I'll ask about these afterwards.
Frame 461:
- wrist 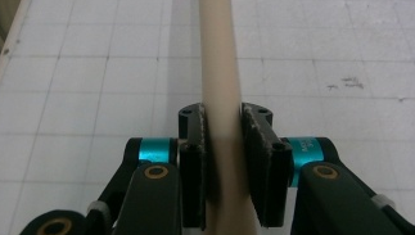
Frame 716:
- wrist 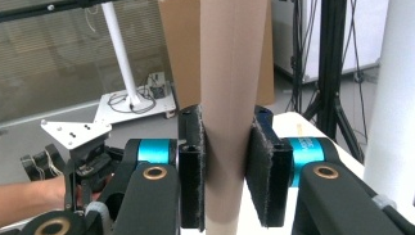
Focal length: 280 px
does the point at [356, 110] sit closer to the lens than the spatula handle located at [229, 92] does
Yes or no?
No.
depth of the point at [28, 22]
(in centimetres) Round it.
~226 centimetres.
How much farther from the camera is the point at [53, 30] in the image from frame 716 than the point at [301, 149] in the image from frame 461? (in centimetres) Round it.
225 centimetres.
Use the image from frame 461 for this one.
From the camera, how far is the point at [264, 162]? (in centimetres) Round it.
~7 centimetres.
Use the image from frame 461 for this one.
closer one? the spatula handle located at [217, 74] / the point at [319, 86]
The spatula handle located at [217, 74].
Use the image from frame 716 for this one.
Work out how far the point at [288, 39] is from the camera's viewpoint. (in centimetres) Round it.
~223 centimetres.
